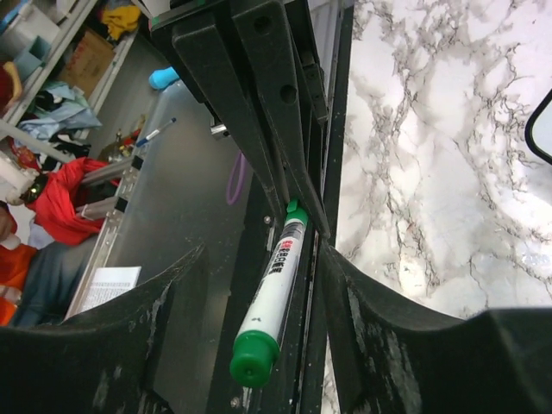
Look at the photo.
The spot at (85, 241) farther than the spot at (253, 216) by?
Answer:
approximately 17.3 in
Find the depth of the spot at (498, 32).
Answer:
approximately 16.5 in
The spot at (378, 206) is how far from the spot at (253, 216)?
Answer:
approximately 7.7 in
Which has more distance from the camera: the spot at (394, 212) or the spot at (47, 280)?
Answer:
the spot at (47, 280)
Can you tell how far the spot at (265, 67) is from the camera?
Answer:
approximately 6.0 in
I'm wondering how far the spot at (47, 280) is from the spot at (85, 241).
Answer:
approximately 8.4 in
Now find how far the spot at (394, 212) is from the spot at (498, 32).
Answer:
approximately 10.5 in
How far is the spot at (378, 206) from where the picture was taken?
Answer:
approximately 16.1 in
